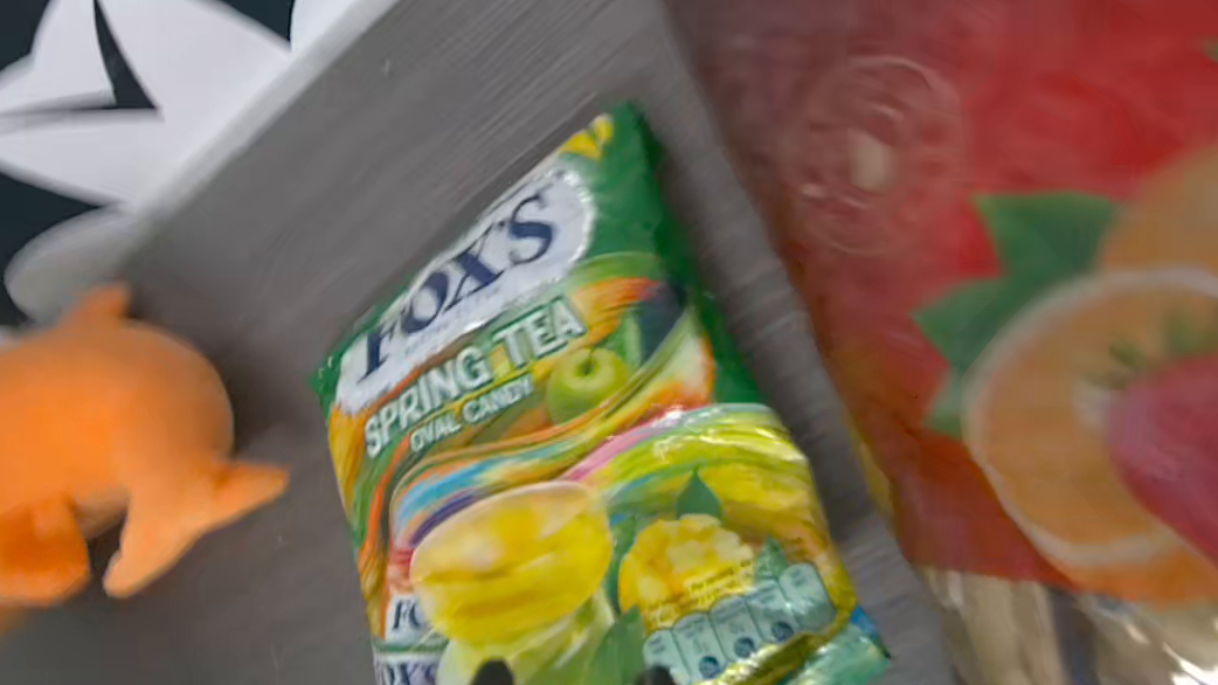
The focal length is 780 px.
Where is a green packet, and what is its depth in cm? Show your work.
Location: (580, 499)
Edges: (358, 565), (756, 391)
Apparent size = sqrt((756 - 358)^2 + (565 - 391)^2) = 434 px
True size ≈ 11.9 cm
Distance from the camera = focal length * true size / apparent size = 780 * 11.9 / 434 = 21.4 cm
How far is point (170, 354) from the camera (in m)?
0.28
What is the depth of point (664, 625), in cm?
17.6
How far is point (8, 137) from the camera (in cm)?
31.2
